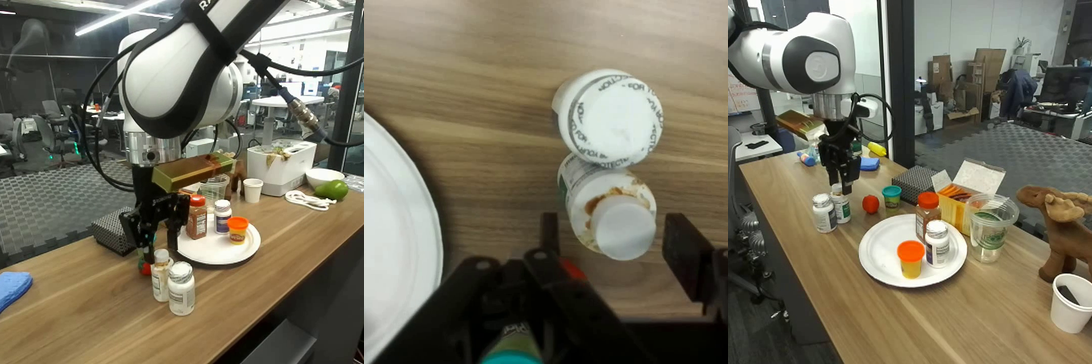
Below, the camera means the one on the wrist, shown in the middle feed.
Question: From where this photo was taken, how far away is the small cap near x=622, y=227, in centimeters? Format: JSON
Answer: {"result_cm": 16}

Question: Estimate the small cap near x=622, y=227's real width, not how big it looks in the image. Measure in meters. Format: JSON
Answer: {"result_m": 0.03}

